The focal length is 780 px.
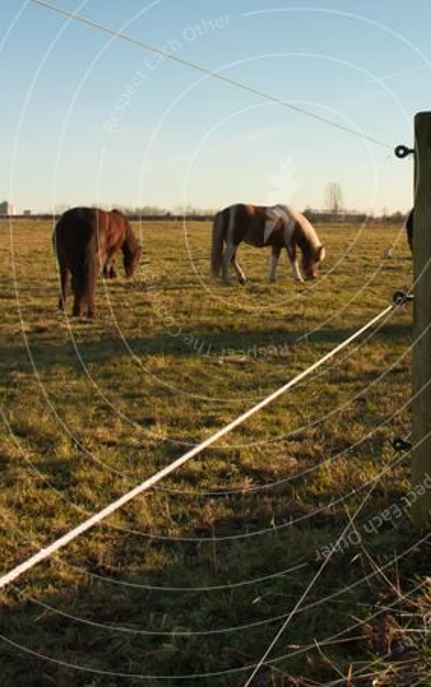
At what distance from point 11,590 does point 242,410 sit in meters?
3.39

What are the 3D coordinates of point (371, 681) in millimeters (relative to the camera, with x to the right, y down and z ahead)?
(521, 1110, 2726)

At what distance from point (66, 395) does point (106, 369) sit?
40.1 inches

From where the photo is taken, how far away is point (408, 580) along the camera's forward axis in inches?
132

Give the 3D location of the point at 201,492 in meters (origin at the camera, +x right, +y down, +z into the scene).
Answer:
(-0.08, 0.89, 4.95)

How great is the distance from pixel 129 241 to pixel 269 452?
9.64 meters

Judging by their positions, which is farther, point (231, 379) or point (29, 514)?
point (231, 379)

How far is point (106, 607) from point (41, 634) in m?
0.31

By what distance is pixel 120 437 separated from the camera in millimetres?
6154

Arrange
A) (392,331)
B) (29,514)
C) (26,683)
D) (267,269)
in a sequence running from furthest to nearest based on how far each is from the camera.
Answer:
(267,269) → (392,331) → (29,514) → (26,683)

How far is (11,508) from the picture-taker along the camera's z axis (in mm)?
4847

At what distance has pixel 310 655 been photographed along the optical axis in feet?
9.77

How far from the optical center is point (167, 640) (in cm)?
328

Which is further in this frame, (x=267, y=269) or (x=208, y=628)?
(x=267, y=269)

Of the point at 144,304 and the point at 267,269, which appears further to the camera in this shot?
the point at 267,269

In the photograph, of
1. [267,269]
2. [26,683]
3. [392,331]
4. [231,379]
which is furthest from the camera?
[267,269]

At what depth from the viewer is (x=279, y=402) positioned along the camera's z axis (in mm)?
6924

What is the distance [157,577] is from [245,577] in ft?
1.40

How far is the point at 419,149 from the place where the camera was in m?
3.50

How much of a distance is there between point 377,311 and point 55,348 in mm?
4983

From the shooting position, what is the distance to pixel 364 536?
3.91 meters

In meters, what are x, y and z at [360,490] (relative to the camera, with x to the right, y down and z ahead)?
(0.84, 0.84, 4.61)

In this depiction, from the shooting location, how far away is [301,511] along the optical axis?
14.7 feet
